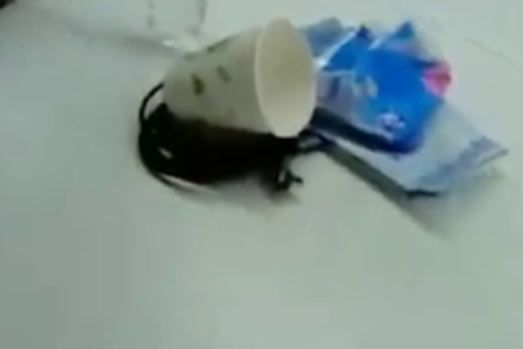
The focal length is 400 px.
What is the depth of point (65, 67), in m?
0.33
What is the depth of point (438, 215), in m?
0.25
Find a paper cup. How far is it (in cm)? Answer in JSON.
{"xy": [251, 82], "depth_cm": 21.2}
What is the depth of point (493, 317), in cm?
19.7
